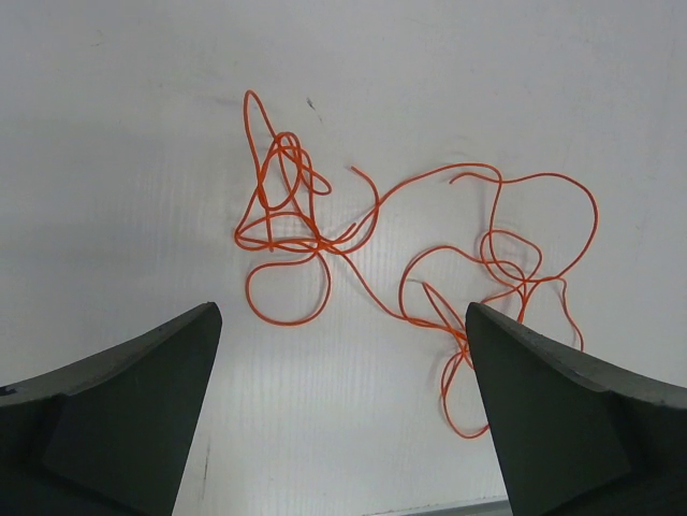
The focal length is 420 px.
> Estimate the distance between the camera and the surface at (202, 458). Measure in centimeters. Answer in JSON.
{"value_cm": 25.9}
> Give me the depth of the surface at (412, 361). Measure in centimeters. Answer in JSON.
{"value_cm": 29.6}
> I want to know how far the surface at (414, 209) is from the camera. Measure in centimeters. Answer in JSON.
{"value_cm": 28.3}
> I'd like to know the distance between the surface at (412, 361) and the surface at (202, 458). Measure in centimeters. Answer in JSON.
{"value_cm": 14.9}
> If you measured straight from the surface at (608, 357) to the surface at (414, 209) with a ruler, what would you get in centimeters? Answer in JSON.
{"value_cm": 22.5}
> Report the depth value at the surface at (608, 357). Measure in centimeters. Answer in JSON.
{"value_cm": 35.3}
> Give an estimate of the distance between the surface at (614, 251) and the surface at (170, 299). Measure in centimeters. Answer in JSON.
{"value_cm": 34.3}
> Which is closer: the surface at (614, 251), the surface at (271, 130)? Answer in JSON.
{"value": "surface at (271, 130)"}
